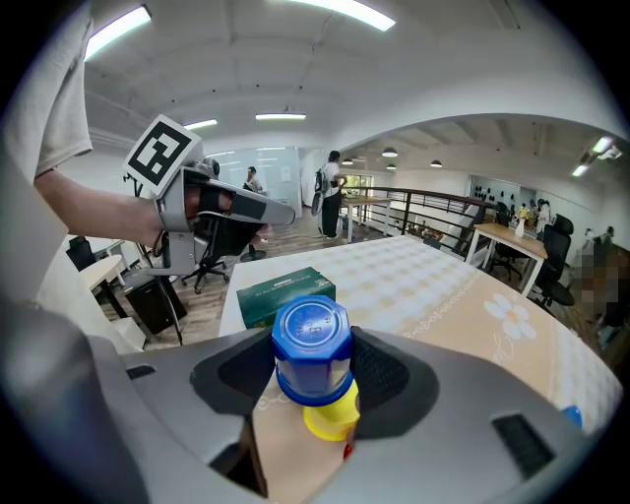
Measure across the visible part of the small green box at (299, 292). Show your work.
True size ≈ 15.1 cm
Edges: (242, 312), (331, 282)
Apparent size = √((331 − 242)² + (312 − 282)²) = 94 px
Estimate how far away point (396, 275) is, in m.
0.394
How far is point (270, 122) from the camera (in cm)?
307.3
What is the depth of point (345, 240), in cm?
266.8
